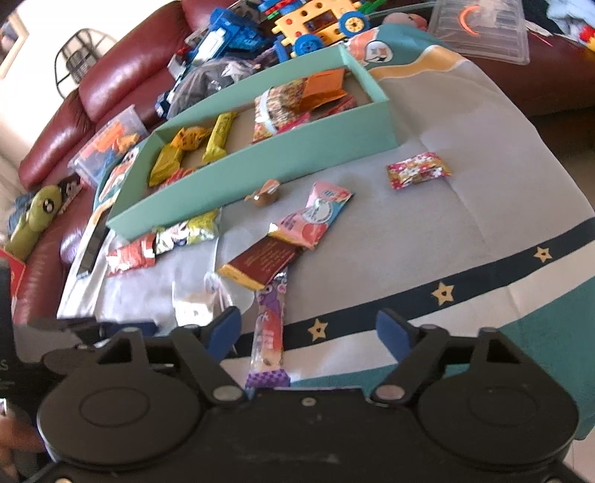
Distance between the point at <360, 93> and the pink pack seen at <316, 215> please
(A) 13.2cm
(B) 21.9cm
B
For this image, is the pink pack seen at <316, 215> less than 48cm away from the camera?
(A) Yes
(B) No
A
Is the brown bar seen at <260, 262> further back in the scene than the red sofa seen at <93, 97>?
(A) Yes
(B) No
B
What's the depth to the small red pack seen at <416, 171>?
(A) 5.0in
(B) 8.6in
B
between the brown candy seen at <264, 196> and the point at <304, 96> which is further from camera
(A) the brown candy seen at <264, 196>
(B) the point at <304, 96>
B
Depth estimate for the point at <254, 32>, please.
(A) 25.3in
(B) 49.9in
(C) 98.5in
A
